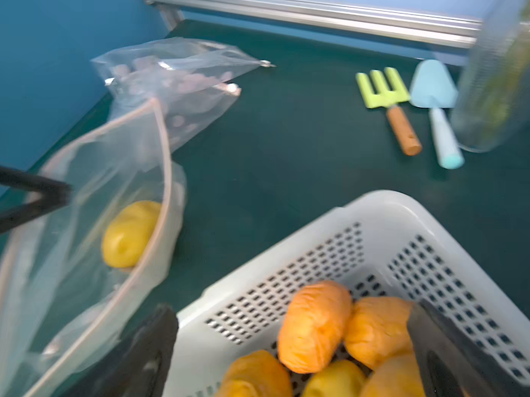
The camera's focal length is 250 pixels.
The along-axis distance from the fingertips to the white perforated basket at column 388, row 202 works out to 14.4 centimeters.
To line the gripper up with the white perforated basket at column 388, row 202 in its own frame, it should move 9.4 centimeters right and 3.8 centimeters down.
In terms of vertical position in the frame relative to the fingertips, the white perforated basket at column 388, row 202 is further up.
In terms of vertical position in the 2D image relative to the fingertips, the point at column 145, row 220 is further up.
